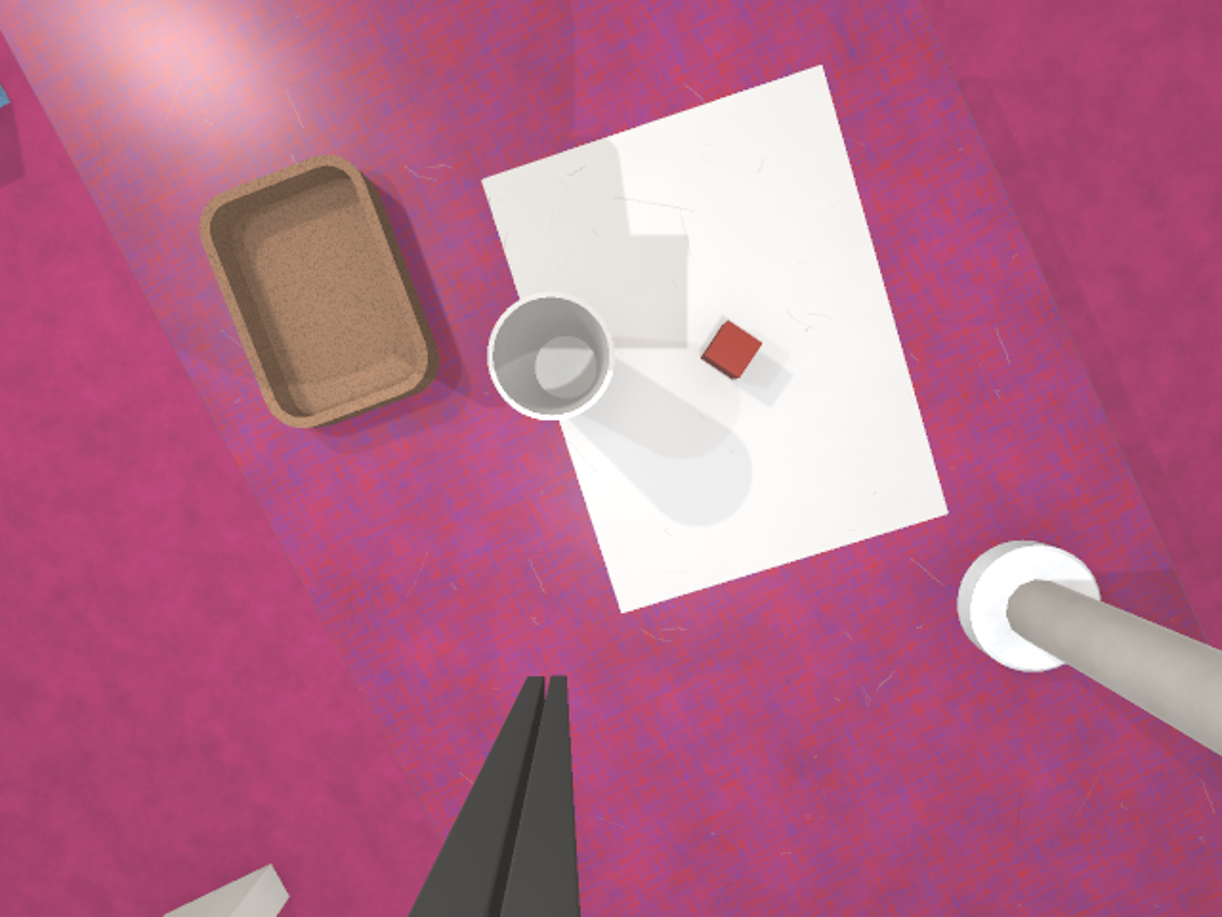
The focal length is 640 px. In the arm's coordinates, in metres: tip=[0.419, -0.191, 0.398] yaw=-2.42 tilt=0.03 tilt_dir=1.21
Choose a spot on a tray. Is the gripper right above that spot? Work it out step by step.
Tray: at (319, 293)
Where the gripper would land: (603, 479)
Gap right in the picture ≈ -0.200 m
Gap up in the picture ≈ 0.132 m
Picture right, in the arm's axes = (cos(yaw), sin(yaw)) = (cos(-2.42), sin(-2.42)) = (-0.751, -0.661)
Picture up, in the arm's axes = (-sin(yaw), cos(yaw)) = (0.661, -0.751)
Move = gap right × picture right + gap up × picture up = -0.200 × (-0.751, -0.661) + 0.132 × (0.661, -0.751) = (0.237, 0.033) m
Target = tip + move = (0.419, -0.191) + (0.237, 0.033) = (0.656, -0.158) m
Length of the move = √(0.237² + 0.033²) = 0.239 m
Lined up (within 0.02 m)? 0.239 ≥ 0.02, so no
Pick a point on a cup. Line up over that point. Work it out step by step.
Cup: at (550, 356)
Where the gripper would land: (603, 479)
Gap right in the picture ≈ -0.037 m
Gap up in the picture ≈ 0.088 m
Picture right, in the arm's axes = (cos(yaw), sin(yaw)) = (cos(-2.42), sin(-2.42)) = (-0.751, -0.661)
Picture up, in the arm's axes = (-sin(yaw), cos(yaw)) = (0.661, -0.751)
Move = gap right × picture right + gap up × picture up = -0.037 × (-0.751, -0.661) + 0.088 × (0.661, -0.751) = (0.086, -0.042) m
Target = tip + move = (0.419, -0.191) + (0.086, -0.042) = (0.505, -0.233) m
Length of the move = √(0.086² + (-0.042)²) = 0.096 m
Already lined up (within 0.02 m)? 0.096 ≥ 0.02, so no
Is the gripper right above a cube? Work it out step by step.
Cube: at (732, 350)
Where the gripper would land: (603, 479)
Gap right in the picture ≈ 0.086 m
Gap up in the picture ≈ 0.089 m
Picture right, in the arm's axes = (cos(yaw), sin(yaw)) = (cos(-2.42), sin(-2.42)) = (-0.751, -0.661)
Picture up, in the arm's axes = (-sin(yaw), cos(yaw)) = (0.661, -0.751)
Move = gap right × picture right + gap up × picture up = 0.086 × (-0.751, -0.661) + 0.089 × (0.661, -0.751) = (-0.006, -0.124) m
Target = tip + move = (0.419, -0.191) + (-0.006, -0.124) = (0.413, -0.315) m
Length of the move = √((-0.006)² + (-0.124)²) = 0.124 m
Lined up (within 0.02 m)? 0.124 ≥ 0.02, so no
